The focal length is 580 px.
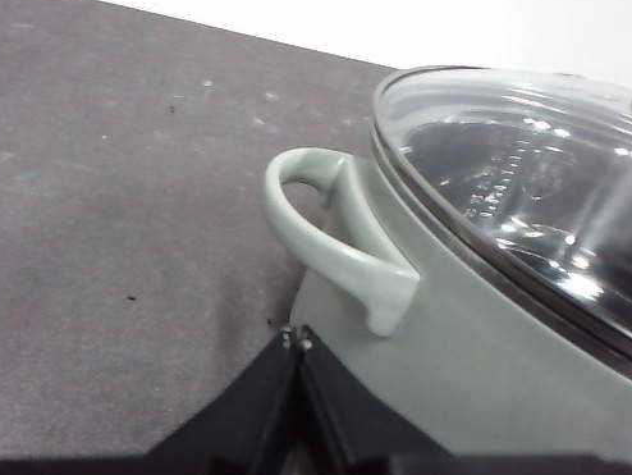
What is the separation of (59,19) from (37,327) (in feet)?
1.471

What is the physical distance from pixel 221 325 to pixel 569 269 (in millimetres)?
198

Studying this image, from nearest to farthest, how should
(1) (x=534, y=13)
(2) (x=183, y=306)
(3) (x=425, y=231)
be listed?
(3) (x=425, y=231)
(2) (x=183, y=306)
(1) (x=534, y=13)

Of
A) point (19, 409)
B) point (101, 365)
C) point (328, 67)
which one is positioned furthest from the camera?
point (328, 67)

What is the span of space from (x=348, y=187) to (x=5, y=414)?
0.163 m

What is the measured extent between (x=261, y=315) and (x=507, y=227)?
0.143 meters

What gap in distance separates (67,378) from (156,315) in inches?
2.19

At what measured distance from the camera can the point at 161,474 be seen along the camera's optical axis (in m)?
0.055

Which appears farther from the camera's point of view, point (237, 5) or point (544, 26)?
point (544, 26)

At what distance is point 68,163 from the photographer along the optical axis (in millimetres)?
385

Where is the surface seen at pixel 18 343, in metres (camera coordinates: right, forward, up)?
(-0.133, 0.258, -0.048)

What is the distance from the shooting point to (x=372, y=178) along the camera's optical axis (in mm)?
191

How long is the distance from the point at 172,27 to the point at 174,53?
0.284ft

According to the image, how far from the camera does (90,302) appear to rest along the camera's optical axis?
0.289 metres

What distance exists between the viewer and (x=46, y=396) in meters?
0.241

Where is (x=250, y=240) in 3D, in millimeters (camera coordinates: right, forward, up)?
(-42, 371, -2)

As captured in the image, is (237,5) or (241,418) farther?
(237,5)

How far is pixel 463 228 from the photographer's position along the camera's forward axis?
156 millimetres

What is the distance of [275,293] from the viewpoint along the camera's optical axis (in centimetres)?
33.5

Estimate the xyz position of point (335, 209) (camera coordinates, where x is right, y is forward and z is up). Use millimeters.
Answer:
(7, 207, 10)

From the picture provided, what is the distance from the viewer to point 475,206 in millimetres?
307

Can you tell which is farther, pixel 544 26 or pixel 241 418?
pixel 544 26

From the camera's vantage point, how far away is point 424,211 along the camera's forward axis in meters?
0.167
